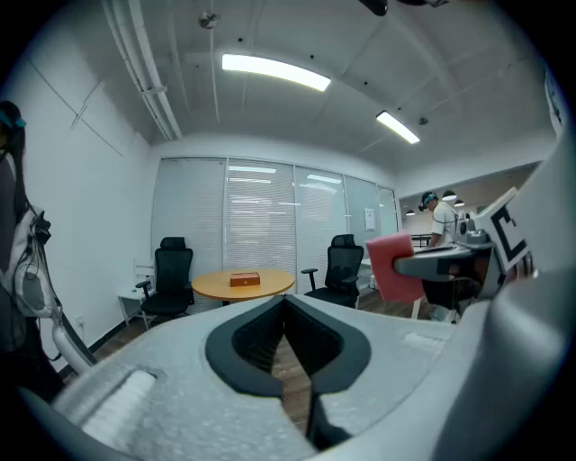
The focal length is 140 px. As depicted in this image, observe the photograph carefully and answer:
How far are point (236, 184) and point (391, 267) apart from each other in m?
2.204

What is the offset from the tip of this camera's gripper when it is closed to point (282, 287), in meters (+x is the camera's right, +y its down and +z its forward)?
(-0.049, 0.421, 0.927)

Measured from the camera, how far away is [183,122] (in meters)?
1.722

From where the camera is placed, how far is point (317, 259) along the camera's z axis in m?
2.323

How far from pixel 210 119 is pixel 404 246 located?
10.233ft

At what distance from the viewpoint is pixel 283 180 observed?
2.265 m

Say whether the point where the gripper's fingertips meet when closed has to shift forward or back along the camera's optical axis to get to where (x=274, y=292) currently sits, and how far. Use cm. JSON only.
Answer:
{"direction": "forward", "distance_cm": 83.6}

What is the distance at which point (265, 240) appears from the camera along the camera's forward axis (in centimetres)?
206.9

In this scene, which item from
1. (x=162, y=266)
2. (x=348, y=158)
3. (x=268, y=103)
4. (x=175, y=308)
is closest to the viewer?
(x=175, y=308)

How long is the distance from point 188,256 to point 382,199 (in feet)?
14.492

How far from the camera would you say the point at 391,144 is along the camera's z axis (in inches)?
121.47

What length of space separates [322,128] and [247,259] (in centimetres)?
325.0

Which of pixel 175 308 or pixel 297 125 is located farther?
pixel 297 125

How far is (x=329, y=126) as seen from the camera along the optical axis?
276.6 centimetres

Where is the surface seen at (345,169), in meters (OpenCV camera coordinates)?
(1.304, -1.331, 2.790)

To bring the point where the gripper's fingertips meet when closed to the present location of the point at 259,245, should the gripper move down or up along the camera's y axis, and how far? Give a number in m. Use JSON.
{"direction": "down", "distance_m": 0.202}

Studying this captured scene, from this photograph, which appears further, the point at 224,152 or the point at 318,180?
the point at 318,180

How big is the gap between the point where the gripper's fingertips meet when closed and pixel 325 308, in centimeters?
3.2

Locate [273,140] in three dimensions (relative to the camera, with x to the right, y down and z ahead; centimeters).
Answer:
(-26.4, -166.3, 227.6)

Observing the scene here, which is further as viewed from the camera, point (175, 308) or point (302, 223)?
point (302, 223)

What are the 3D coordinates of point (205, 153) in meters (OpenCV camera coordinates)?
(-1.330, -1.227, 1.857)

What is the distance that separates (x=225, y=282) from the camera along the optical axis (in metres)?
1.147

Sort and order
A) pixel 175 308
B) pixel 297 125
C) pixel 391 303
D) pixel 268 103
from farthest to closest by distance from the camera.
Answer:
pixel 297 125
pixel 268 103
pixel 391 303
pixel 175 308

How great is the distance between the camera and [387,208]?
3257 mm

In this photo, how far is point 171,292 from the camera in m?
1.331

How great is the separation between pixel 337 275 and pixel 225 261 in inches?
62.32

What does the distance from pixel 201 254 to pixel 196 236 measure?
0.269 metres
